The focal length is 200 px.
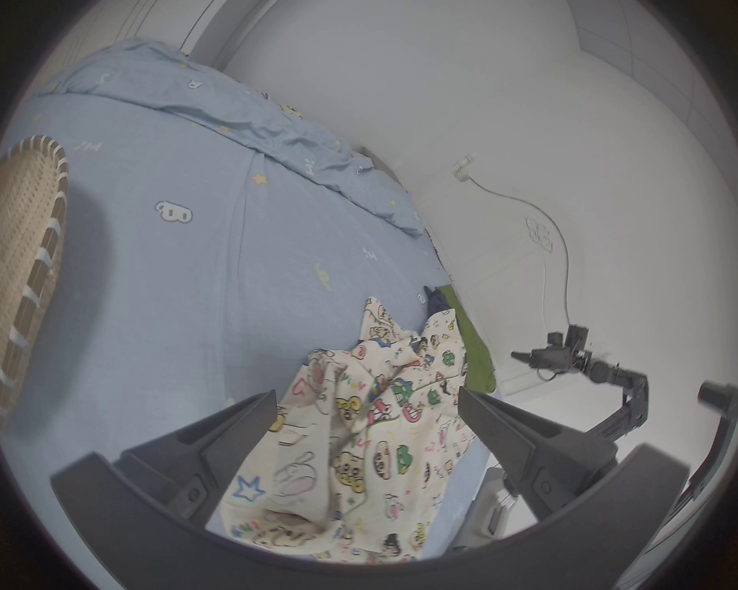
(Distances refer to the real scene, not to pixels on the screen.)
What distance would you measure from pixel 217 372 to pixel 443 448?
1.399ft

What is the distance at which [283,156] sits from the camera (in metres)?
0.399

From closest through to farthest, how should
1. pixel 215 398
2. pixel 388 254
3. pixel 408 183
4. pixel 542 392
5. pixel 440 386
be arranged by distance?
pixel 215 398
pixel 440 386
pixel 388 254
pixel 542 392
pixel 408 183

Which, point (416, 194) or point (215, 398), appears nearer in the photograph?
point (215, 398)

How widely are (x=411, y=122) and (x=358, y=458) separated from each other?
6.323 ft

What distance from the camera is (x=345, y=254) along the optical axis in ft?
1.383

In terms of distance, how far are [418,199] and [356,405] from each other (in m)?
1.436

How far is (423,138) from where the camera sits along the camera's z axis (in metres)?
1.405

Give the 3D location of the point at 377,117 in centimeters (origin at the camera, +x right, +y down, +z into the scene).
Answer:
(6.5, -132.1, 117.7)

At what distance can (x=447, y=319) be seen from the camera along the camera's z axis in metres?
0.559

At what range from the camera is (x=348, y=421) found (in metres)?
0.199

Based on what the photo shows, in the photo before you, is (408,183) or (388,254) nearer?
(388,254)

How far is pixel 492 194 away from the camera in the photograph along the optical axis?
98.2 centimetres

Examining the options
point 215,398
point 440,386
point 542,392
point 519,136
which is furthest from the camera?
point 519,136

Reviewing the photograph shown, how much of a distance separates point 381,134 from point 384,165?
0.258 m

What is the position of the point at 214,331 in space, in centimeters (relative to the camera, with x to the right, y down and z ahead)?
(-15.8, 3.7, 17.1)

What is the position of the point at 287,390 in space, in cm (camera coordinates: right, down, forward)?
(-9.1, 10.6, 20.0)

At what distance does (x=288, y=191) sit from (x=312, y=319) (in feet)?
0.957

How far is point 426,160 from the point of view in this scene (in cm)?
134.4

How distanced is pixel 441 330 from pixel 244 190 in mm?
569

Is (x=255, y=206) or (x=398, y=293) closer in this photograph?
(x=255, y=206)

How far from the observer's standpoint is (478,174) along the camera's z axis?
1.047m

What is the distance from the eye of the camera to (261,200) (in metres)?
0.307
